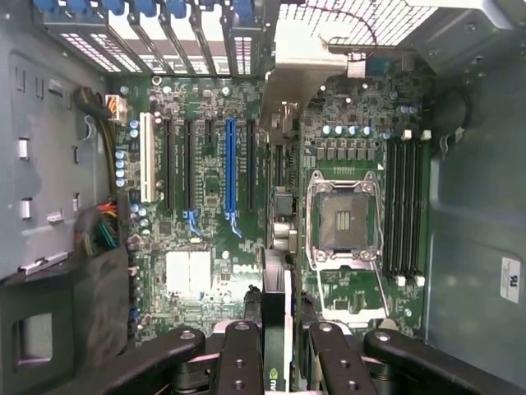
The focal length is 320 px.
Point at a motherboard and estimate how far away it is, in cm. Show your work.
Position in the image: (219, 192)
Edge pixels: (130, 206), (425, 199)
Size in the image = sqrt((425 - 130)^2 + (206 - 199)^2) = 295 px
Physical size ≈ 30.2 cm
Distance from the camera = focal length * physical size / size in the image = 320 * 30.2 / 295 = 32.8 cm
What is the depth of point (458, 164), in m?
0.295
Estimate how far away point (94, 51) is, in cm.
25.4
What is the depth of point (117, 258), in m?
0.284
